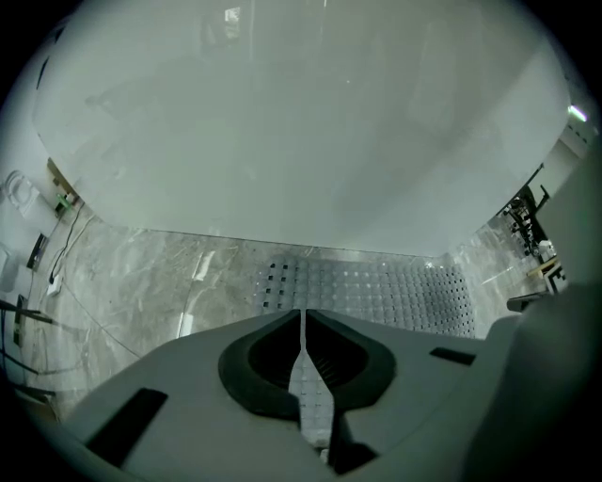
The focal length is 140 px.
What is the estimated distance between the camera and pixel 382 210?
26.1 centimetres

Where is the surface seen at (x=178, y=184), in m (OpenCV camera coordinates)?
(-0.251, -0.113, 0.224)

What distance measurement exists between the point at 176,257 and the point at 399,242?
571mm

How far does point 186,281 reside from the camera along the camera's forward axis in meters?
0.272

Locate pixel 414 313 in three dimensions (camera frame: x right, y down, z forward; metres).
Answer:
(0.271, 0.177, 0.267)

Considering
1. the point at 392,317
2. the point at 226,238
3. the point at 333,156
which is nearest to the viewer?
the point at 333,156

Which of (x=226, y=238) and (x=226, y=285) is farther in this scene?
(x=226, y=238)

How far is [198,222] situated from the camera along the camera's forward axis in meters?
0.299

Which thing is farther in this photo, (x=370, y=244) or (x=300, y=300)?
(x=370, y=244)

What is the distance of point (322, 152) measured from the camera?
0.191m

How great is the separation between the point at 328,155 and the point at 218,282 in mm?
326

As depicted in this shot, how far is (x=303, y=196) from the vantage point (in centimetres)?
25.3

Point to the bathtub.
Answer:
(301, 122)

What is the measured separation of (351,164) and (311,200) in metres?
0.093

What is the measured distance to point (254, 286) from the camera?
28.4cm

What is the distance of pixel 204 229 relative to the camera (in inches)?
12.48

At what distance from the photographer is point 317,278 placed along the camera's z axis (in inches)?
11.98

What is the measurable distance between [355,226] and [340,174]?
12.3cm
